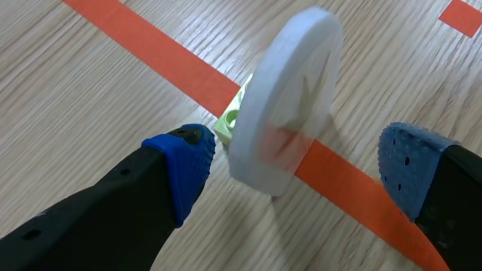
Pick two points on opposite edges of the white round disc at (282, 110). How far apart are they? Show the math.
Physical span ≈ 5.2 cm
Endpoints: (246, 183), (331, 14)
Span in pixels = √((331 − 246)² + (183 − 14)²) = 189 px
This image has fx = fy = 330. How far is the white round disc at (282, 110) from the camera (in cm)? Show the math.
Depth = focal length × physical span / span in pixels = 330 × 5.2 / 189 = 9.1 cm
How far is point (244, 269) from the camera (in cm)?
14.3
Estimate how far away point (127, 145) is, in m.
0.164
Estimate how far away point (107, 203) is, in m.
0.077
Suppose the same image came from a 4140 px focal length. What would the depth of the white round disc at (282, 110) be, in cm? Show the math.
Depth = focal length × physical span / span in pixels = 4140 × 5.2 / 189 = 113.9 cm
